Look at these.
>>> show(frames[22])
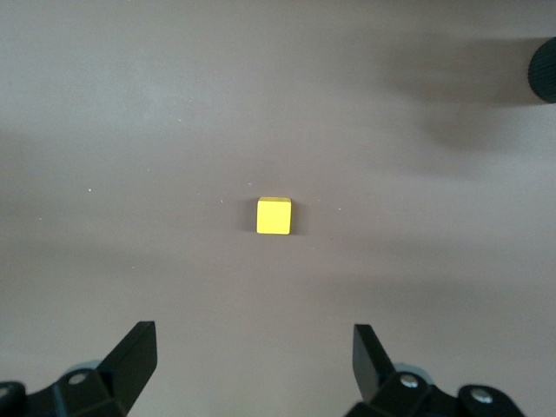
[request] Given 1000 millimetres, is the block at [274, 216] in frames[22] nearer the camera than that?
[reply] Yes.
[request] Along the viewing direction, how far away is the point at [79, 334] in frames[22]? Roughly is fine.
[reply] ~601 millimetres.
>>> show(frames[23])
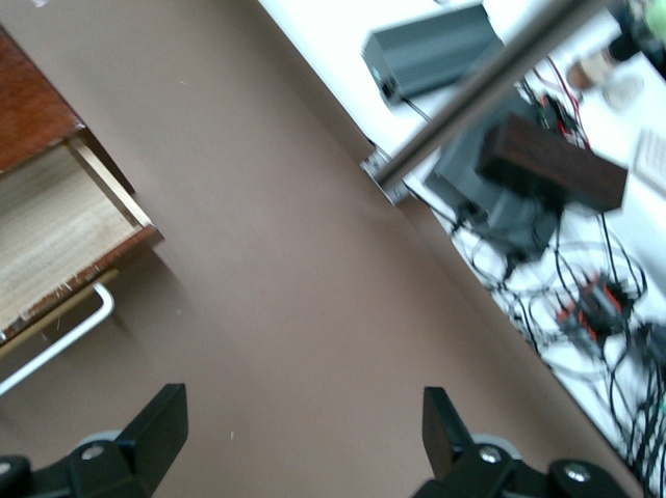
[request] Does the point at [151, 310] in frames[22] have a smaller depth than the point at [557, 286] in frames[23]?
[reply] Yes.
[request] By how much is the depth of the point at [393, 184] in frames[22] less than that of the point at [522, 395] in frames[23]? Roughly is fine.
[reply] 139 millimetres.
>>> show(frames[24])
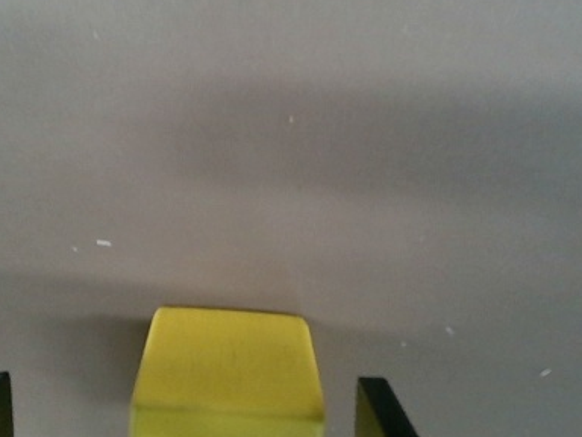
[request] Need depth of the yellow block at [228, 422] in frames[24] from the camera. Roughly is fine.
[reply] ~146 millimetres.
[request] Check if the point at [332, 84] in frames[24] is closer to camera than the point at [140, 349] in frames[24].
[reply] Yes.
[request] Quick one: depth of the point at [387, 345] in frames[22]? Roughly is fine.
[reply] ~590 millimetres.
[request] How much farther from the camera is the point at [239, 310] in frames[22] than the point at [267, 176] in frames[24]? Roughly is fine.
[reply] 409 millimetres.
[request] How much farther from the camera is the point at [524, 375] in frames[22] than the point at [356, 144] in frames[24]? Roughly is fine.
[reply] 419 millimetres.
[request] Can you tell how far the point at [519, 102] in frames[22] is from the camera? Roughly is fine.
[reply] ~510 millimetres.
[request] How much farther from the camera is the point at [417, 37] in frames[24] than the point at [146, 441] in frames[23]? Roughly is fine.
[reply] 46 millimetres.
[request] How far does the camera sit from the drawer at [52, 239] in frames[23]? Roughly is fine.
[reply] ~437 millimetres.
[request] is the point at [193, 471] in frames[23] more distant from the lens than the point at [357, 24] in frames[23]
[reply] No.
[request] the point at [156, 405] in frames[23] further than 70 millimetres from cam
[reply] Yes.
